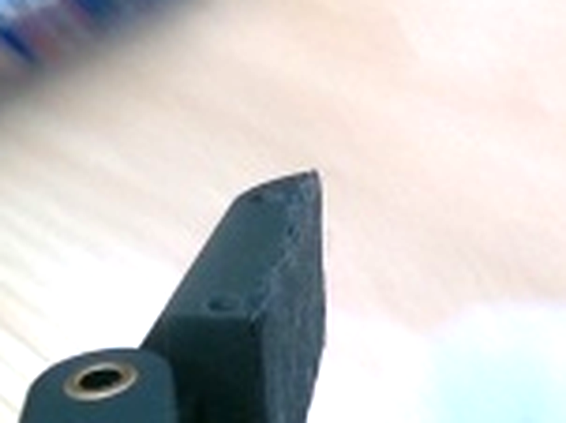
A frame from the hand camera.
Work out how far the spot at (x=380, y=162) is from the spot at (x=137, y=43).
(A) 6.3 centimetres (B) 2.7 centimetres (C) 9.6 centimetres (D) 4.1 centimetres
(C)

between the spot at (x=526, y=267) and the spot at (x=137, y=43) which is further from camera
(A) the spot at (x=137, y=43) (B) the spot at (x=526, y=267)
(A)

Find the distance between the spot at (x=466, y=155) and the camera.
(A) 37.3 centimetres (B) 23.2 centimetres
(B)

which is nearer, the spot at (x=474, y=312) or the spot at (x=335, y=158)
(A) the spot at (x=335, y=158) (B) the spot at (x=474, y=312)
(B)

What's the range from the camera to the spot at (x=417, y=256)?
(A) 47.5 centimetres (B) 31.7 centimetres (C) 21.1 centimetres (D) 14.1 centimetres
(C)

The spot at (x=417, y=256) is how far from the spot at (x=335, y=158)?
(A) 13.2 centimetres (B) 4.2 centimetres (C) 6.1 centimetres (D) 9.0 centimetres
(B)

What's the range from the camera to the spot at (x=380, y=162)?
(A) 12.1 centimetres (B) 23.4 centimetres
(B)

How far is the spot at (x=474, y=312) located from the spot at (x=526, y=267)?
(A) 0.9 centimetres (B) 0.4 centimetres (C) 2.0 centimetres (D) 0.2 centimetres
(C)

